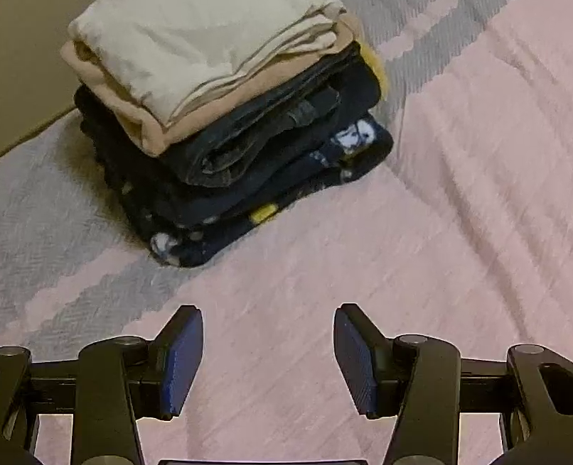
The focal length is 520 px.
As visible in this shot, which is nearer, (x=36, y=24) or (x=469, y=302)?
(x=469, y=302)

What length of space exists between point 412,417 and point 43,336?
19.04 inches

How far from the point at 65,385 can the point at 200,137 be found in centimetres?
37.1

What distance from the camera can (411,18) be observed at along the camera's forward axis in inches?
27.80

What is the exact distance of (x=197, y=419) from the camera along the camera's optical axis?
1.392ft

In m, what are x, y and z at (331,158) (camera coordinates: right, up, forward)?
(0.045, 0.072, 0.525)

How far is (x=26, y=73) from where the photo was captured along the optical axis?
57.90 inches

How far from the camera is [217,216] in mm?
494

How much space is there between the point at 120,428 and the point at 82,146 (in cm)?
60.6

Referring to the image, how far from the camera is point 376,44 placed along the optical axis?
67.9 centimetres

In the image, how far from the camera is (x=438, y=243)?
19.89 inches

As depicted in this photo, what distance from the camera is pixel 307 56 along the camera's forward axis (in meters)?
0.460

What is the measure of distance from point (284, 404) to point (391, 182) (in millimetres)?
255

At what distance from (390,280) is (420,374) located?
410 millimetres

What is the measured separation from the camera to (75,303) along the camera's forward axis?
1.632ft

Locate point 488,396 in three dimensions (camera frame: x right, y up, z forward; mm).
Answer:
(36, -30, 89)

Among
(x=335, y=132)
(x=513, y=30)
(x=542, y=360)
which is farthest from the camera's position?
(x=513, y=30)

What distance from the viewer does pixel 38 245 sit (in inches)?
21.37

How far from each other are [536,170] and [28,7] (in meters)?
1.419

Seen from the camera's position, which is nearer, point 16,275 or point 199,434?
point 199,434

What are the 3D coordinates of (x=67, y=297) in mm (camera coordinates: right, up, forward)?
(-216, -67, 503)

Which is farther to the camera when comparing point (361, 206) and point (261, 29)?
point (361, 206)

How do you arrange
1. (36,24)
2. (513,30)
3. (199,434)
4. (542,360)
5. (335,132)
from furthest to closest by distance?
(36,24)
(513,30)
(335,132)
(199,434)
(542,360)
